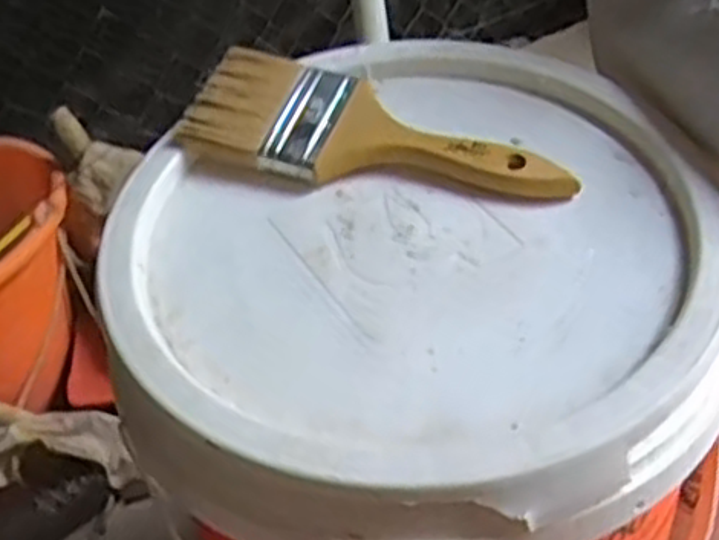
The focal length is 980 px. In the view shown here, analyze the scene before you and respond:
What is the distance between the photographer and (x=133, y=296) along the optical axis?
449mm

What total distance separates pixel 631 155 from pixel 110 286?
0.27 meters

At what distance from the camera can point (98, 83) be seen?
48.12 inches

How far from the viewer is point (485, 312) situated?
0.45 metres

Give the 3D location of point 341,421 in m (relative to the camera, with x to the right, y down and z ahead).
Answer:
(-0.007, 0.062, 0.401)

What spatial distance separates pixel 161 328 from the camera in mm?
451

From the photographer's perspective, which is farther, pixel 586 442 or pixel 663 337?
pixel 663 337

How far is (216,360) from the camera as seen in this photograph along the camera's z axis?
0.43m

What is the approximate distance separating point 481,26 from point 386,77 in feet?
3.17

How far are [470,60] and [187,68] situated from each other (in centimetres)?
77.6

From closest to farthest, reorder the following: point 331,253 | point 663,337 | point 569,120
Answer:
1. point 663,337
2. point 331,253
3. point 569,120

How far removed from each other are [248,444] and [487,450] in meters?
0.09

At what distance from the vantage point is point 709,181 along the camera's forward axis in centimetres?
47.0

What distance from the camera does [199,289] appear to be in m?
0.47

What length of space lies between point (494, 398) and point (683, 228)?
134 millimetres

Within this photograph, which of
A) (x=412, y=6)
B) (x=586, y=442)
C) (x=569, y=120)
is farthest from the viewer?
(x=412, y=6)

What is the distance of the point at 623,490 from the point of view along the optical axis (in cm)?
38.9

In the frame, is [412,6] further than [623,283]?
Yes

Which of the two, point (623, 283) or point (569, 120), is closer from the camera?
point (623, 283)

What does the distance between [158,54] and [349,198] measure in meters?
0.82

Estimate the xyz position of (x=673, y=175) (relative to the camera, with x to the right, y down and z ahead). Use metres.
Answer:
(0.156, -0.047, 0.485)

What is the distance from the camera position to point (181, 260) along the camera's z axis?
485 millimetres

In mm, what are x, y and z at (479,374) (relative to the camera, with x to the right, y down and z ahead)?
(52, 45, 422)
